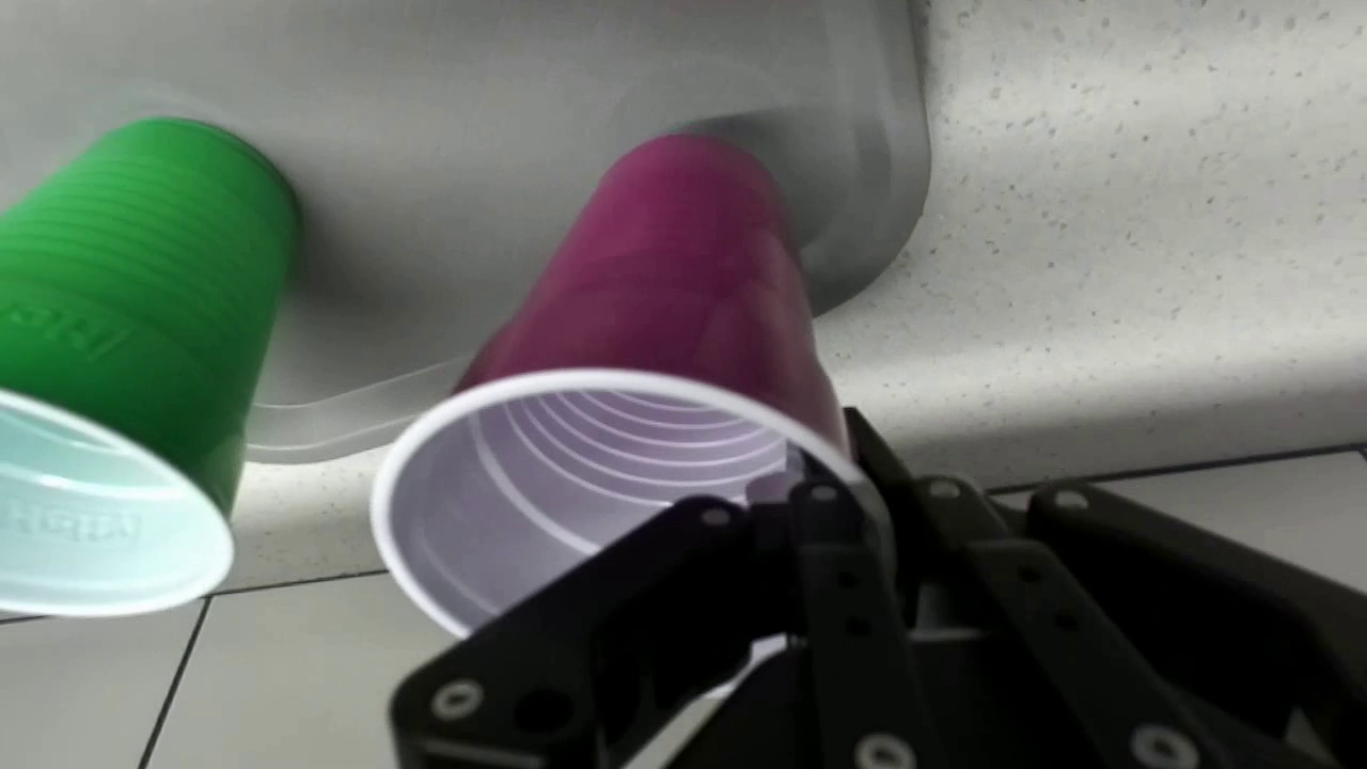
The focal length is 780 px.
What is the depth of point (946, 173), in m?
0.263
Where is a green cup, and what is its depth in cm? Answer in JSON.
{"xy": [150, 241], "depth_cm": 18.7}
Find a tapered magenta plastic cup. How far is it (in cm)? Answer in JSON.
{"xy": [638, 441], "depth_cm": 20.7}
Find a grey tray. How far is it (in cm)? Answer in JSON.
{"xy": [443, 113], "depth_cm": 23.2}
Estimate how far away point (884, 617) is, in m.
0.087
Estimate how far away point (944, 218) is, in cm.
27.7
